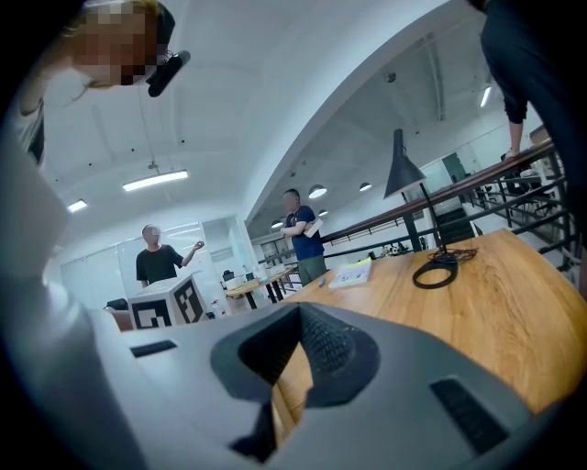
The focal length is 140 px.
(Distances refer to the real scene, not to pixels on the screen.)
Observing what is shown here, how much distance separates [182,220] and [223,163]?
5.608ft

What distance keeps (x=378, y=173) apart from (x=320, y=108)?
5.018m

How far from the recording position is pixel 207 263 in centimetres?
283.2

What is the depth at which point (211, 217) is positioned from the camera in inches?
122.01

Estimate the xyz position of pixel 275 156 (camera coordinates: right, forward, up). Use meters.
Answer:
(-0.302, 1.813, 1.108)

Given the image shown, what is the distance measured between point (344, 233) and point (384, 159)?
16.572 feet

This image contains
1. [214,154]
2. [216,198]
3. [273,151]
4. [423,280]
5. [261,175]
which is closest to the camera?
[423,280]

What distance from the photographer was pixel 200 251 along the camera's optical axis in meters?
2.817

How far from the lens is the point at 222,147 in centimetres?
263.5

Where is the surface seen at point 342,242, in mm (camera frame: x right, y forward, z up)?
(2470, 7284, -457)

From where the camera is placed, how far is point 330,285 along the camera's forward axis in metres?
0.637

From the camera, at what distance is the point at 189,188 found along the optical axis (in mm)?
2931

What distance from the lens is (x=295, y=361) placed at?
0.254 metres

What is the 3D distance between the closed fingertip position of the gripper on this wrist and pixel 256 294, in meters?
4.205

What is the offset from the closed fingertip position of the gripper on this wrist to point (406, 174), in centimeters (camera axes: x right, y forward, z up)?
(32.1, 21.1, 22.3)

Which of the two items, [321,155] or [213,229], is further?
[321,155]

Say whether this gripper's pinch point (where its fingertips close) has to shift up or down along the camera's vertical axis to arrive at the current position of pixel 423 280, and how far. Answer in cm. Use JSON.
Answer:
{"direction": "down", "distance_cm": 9.2}

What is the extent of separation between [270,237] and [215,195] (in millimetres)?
2973

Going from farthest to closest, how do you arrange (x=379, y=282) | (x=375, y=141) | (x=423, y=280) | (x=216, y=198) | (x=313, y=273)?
(x=375, y=141) > (x=216, y=198) > (x=313, y=273) > (x=379, y=282) > (x=423, y=280)

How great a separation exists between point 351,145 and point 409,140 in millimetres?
2202

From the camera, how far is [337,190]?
6.343 meters

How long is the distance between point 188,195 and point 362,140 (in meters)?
5.278

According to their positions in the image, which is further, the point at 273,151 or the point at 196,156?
the point at 196,156

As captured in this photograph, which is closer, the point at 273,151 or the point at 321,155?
the point at 273,151

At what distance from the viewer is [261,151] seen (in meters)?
2.117

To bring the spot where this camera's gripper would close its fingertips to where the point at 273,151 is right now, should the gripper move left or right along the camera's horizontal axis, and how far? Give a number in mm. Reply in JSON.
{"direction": "left", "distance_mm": 329}

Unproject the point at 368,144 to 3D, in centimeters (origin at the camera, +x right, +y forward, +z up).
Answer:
(242.2, 393.1, 304.9)
